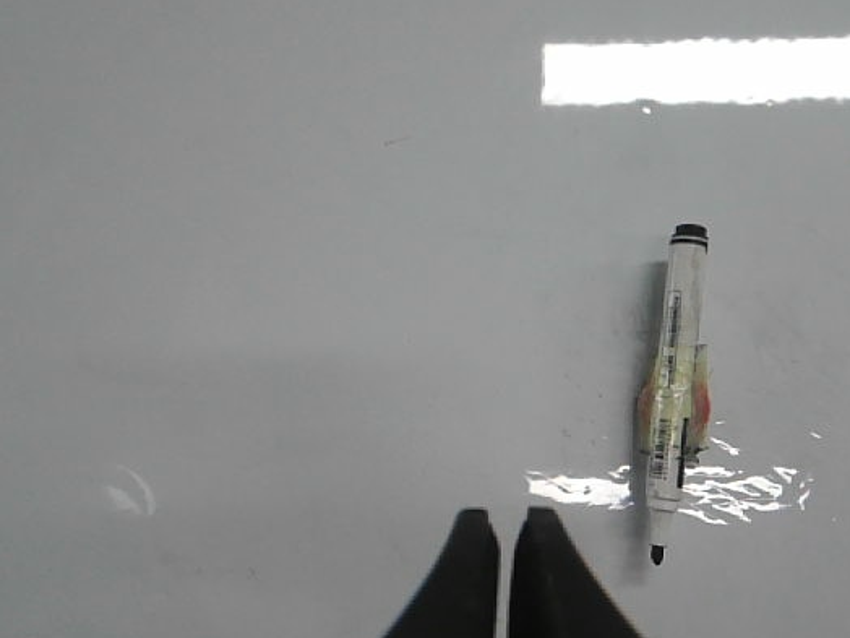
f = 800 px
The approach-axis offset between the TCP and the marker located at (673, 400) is 0.188 m.
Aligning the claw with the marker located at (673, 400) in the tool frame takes 0.069 m right and 0.061 m down.
